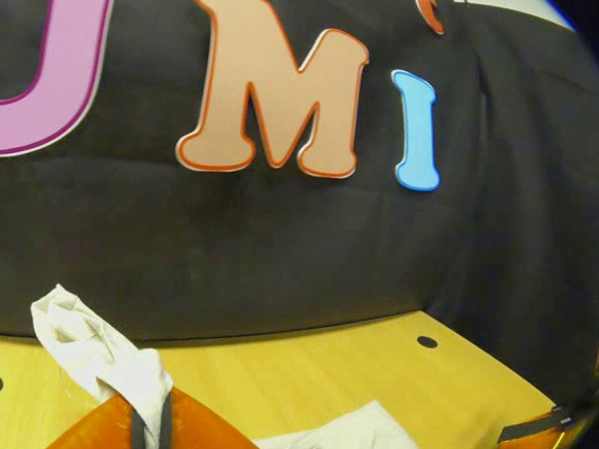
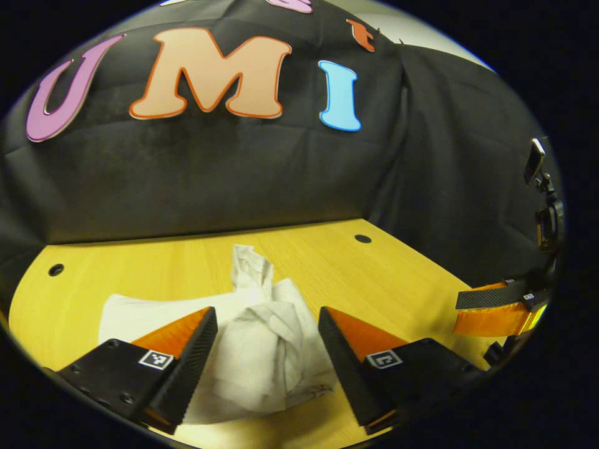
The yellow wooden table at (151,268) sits 31.0 centimetres from the camera.
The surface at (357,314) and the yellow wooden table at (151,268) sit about 40.7 centimetres from each other.
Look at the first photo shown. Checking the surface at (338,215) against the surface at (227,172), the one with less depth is the surface at (227,172).
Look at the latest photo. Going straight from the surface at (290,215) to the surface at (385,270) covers 31.2 centimetres.
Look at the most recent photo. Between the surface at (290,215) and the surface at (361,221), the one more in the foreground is the surface at (290,215).
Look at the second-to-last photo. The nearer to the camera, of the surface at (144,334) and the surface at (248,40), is the surface at (248,40).
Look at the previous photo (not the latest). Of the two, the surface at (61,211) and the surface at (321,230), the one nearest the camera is the surface at (61,211).
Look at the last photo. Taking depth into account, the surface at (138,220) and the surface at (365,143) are 69.6 centimetres apart.
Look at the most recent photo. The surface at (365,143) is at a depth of 58.3 centimetres.
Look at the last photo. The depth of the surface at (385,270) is 45.4 centimetres.
